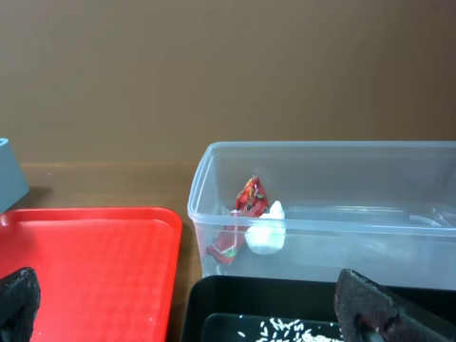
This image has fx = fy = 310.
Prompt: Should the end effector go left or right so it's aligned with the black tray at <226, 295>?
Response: right

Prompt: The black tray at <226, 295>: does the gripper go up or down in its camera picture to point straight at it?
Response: down

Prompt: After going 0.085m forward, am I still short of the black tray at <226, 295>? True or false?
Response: true

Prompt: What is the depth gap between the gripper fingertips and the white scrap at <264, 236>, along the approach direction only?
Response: approximately 0.143m

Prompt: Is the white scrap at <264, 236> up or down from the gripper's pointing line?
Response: down

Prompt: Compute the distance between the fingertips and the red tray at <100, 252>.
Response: approximately 0.326m

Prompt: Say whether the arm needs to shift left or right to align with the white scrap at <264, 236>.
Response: right

